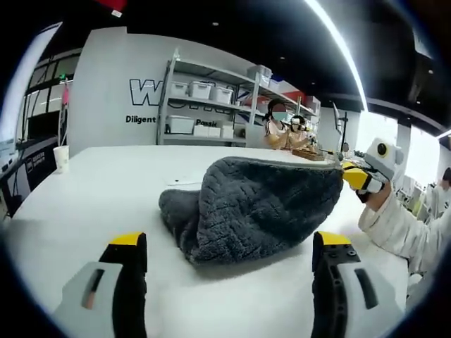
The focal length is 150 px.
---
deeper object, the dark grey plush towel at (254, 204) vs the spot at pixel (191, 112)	The spot at pixel (191, 112)
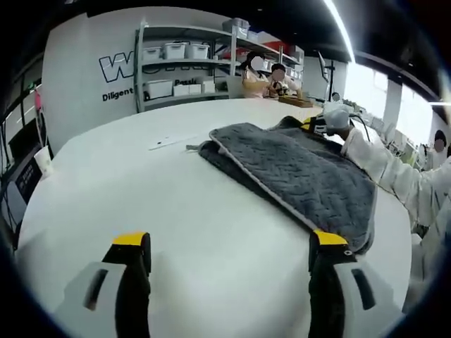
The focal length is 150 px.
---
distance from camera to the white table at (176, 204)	0.2 metres
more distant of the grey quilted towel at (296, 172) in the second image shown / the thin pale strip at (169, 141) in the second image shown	The thin pale strip
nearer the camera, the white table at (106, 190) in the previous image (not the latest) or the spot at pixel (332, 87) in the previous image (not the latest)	The white table at (106, 190) in the previous image (not the latest)
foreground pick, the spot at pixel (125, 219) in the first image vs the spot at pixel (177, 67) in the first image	The spot at pixel (125, 219) in the first image
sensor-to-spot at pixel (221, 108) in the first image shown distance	2.8 metres
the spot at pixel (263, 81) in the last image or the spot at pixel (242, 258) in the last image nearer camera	The spot at pixel (242, 258) in the last image
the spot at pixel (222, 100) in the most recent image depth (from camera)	1.0 metres
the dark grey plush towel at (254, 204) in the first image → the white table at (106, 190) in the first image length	0.3 metres
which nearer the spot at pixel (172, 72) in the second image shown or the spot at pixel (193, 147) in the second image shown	The spot at pixel (193, 147) in the second image shown
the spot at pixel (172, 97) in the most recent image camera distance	1.9 metres
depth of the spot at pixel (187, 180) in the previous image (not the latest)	0.4 metres
